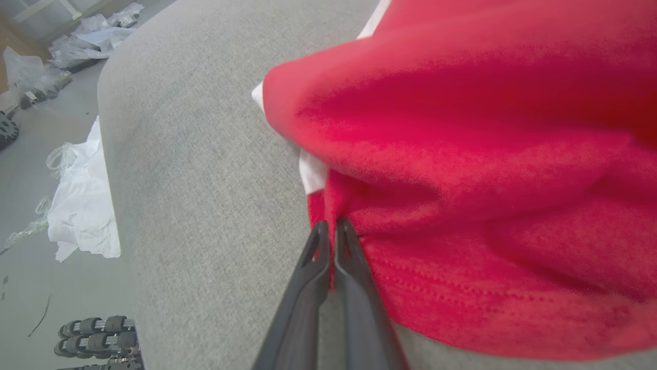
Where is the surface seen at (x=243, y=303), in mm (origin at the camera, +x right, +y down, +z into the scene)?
(-34, 39, 98)

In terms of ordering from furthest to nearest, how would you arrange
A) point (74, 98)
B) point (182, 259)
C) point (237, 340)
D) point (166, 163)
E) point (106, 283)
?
1. point (74, 98)
2. point (106, 283)
3. point (166, 163)
4. point (182, 259)
5. point (237, 340)

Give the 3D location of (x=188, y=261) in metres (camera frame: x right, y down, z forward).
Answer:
(-0.065, 0.027, 0.116)

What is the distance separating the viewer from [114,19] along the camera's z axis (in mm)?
1356

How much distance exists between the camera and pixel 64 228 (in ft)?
1.987

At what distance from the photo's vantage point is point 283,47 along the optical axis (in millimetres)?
158

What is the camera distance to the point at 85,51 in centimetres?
115.8

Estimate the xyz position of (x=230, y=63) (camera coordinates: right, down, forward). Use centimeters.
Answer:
(-6.8, -9.5, 17.0)

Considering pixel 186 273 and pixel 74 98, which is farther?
pixel 74 98

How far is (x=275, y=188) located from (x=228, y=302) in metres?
0.051

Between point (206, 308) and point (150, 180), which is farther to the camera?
point (150, 180)

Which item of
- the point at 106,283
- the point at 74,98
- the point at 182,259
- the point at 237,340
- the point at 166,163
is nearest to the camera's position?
the point at 237,340

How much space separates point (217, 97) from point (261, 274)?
11.9 centimetres

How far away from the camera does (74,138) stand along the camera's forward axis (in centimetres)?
88.6

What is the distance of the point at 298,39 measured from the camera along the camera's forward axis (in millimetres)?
157

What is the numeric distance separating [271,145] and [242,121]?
1.20 inches

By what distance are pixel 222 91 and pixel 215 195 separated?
0.076 m

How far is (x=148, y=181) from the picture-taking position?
0.151 metres

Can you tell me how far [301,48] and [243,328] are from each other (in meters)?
0.153

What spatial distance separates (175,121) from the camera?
165mm

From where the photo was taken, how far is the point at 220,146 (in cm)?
13.8

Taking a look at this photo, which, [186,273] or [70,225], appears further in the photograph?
[70,225]
